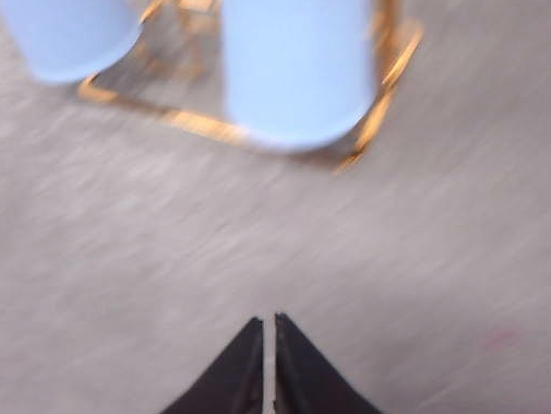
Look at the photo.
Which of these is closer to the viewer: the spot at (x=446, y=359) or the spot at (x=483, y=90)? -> The spot at (x=446, y=359)
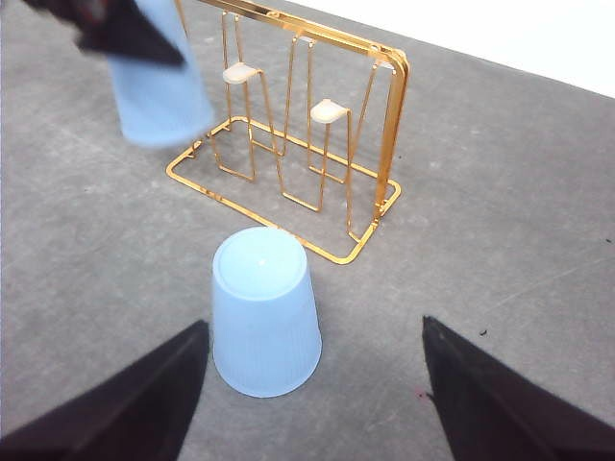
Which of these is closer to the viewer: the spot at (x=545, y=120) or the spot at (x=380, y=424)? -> The spot at (x=380, y=424)
